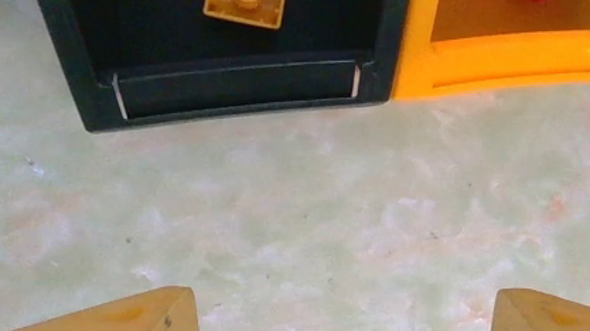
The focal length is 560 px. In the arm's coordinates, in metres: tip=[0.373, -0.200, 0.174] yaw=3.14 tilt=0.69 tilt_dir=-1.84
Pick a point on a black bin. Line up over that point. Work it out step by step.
Black bin: at (225, 91)
Where the gripper would land: (268, 226)
Error right in the image ≈ -0.021 m
Error up in the image ≈ 0.054 m
Image right, in the arm's axes = (cos(yaw), sin(yaw)) = (cos(3.14), sin(3.14)) = (-1.000, 0.002)
Image up, in the arm's axes = (-sin(yaw), cos(yaw)) = (-0.002, -1.000)
Move = error right * image right + error up * image up = -0.021 * (-1.000, 0.002) + 0.054 * (-0.002, -1.000) = (0.021, -0.054) m
Target = tip + move = (0.373, -0.200) + (0.021, -0.054) = (0.394, -0.254) m
Distance to move = sqrt(0.021^2 + (-0.054)^2) = 0.058 m
Already lined up (within 0.02 m)? 0.058 >= 0.02, so no
